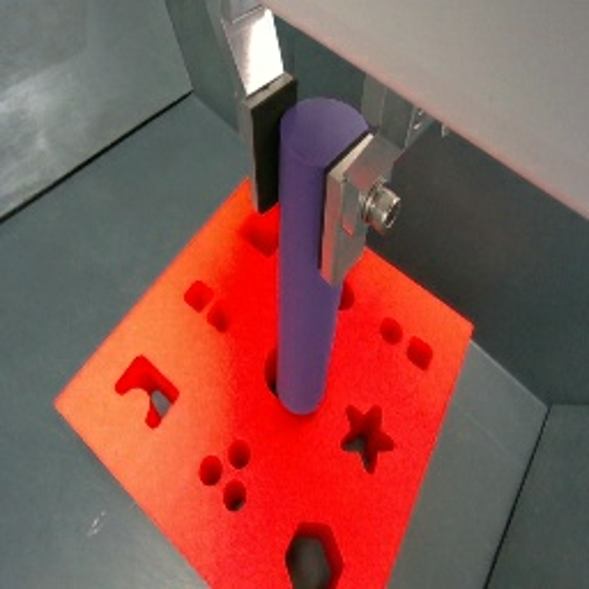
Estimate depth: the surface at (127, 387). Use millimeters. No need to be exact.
271 mm
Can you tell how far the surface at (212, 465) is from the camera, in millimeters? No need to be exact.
247 mm
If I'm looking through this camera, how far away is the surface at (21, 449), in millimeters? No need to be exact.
282 mm
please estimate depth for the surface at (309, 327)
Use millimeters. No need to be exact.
192 mm
